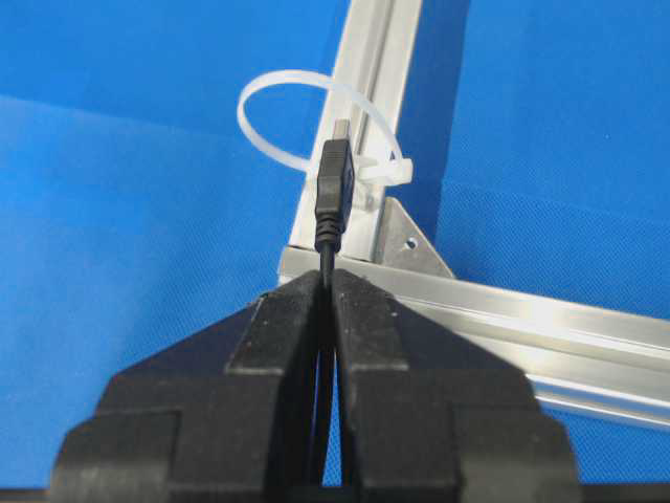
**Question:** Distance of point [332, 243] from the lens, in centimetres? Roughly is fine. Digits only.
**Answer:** 16

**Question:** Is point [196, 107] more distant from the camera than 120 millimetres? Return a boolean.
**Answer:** True

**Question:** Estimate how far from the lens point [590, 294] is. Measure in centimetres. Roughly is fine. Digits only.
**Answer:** 26

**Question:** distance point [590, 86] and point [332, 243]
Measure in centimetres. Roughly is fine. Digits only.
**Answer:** 20

